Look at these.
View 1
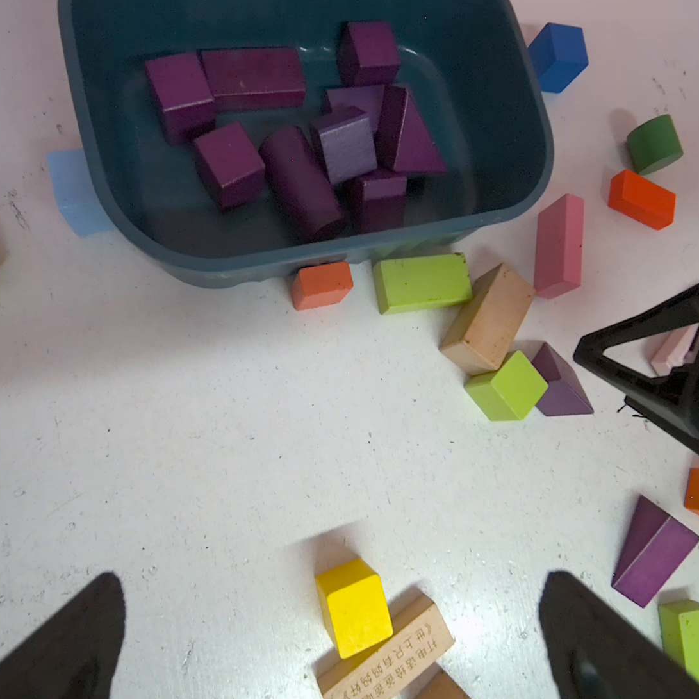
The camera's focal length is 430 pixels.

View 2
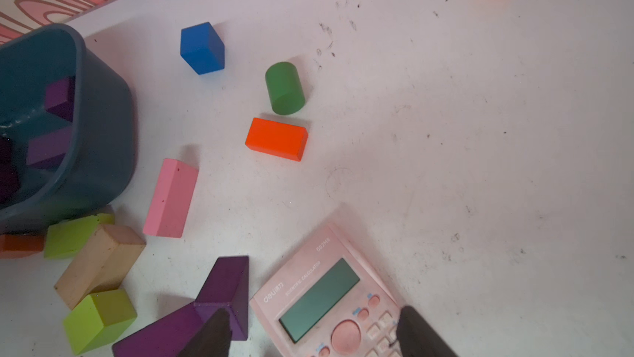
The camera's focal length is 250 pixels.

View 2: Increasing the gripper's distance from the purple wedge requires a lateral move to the right.
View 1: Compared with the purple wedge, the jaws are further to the left in the image.
